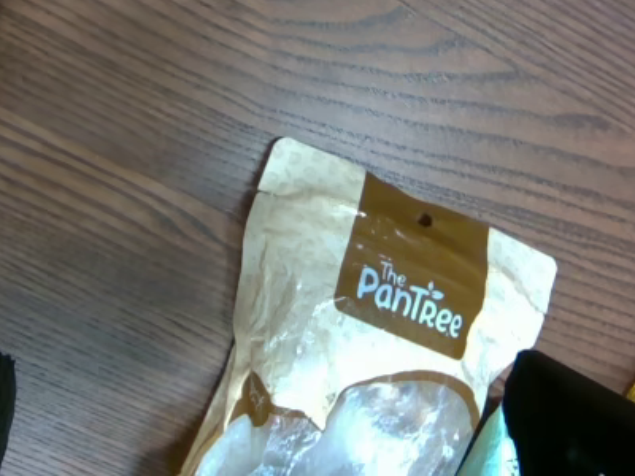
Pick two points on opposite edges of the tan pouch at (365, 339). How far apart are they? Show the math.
True size ≈ 12.5 cm
Endpoints: (237, 306), (498, 374)
Size in pixels = √((498 - 237)² + (374 - 306)²) = 270 px
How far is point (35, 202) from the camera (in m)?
0.23
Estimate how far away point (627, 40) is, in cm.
24.8
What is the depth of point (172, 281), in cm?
23.7
